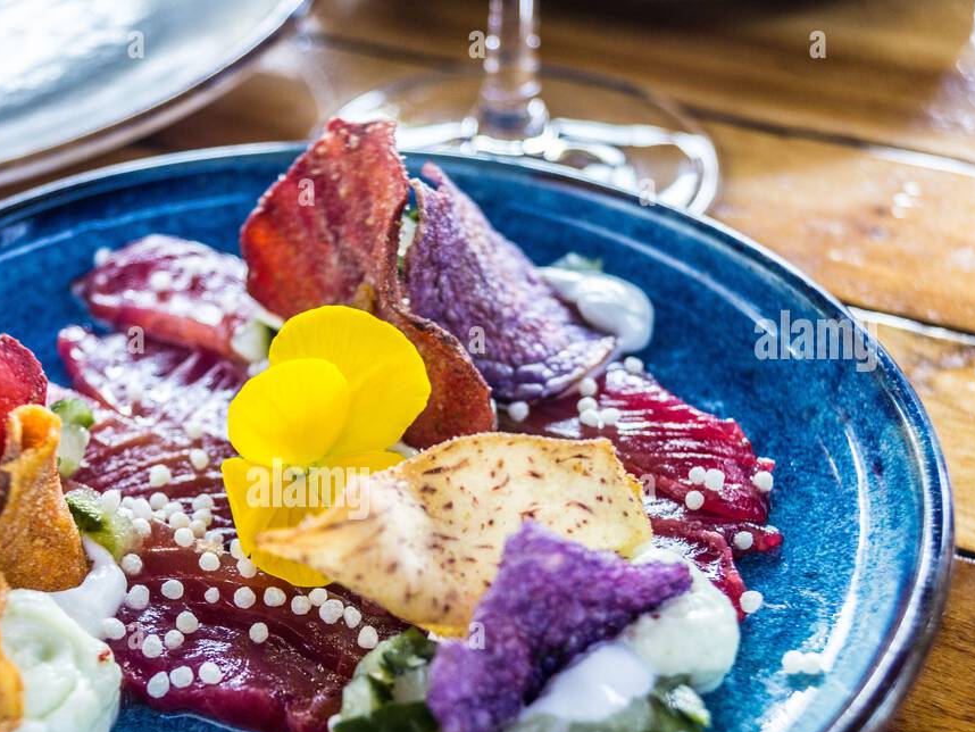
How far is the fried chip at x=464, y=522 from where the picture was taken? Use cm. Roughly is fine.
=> 37
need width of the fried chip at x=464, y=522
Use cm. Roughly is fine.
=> 3
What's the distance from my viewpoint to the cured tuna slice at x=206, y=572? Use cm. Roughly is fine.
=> 40
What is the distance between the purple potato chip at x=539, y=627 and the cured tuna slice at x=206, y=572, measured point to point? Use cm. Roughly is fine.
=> 8
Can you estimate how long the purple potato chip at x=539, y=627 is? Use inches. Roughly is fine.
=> 2
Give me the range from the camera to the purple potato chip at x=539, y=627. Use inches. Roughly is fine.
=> 14
